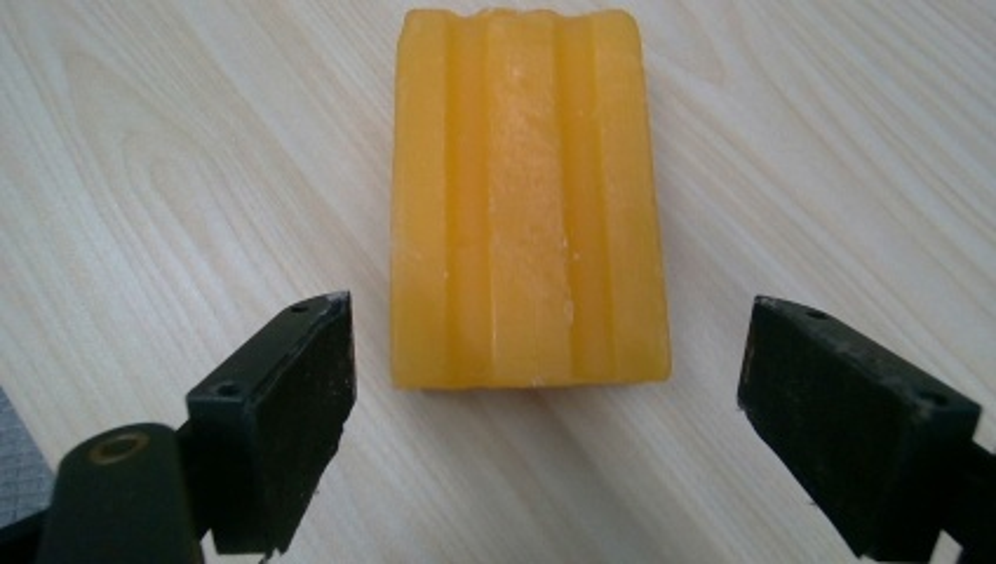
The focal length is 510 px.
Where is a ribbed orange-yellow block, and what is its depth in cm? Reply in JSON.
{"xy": [529, 306], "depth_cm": 13.1}
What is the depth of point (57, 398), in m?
0.15
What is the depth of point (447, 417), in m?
0.15
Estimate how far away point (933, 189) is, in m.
0.17
